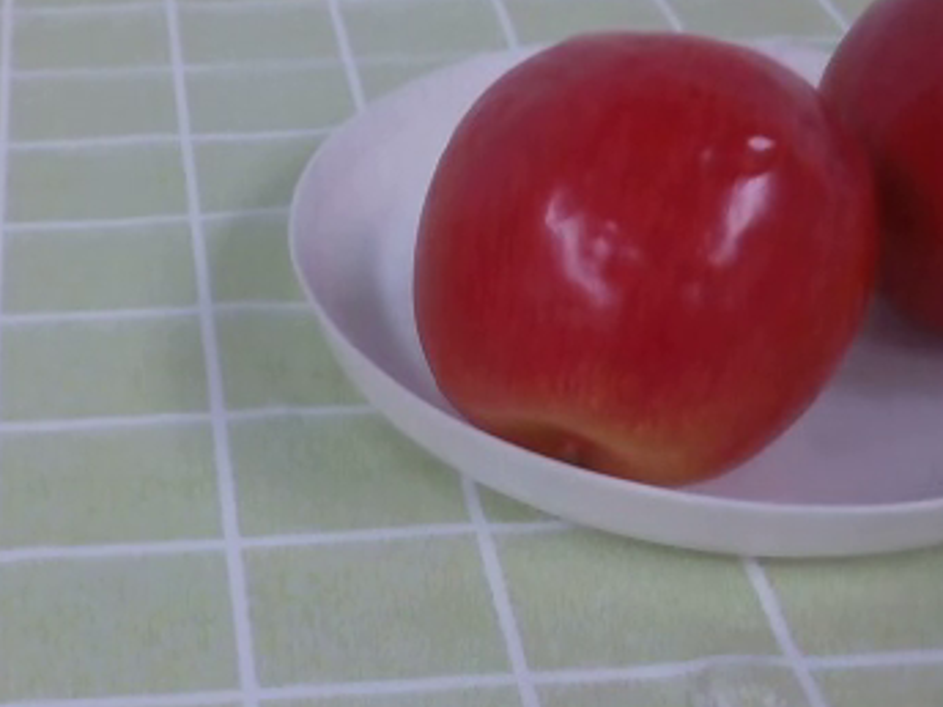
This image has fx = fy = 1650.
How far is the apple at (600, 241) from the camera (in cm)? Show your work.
Real span ≈ 8.1 cm
Edges: (425, 198), (867, 308)
Span in pixels = √((867 - 425)² + (308 - 198)²) = 455 px
Depth = focal length · real span / span in pixels = 1650 · 8.1 / 455 = 29.4 cm
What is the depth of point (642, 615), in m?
0.301
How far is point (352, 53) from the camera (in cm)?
47.0
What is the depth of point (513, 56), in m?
0.424
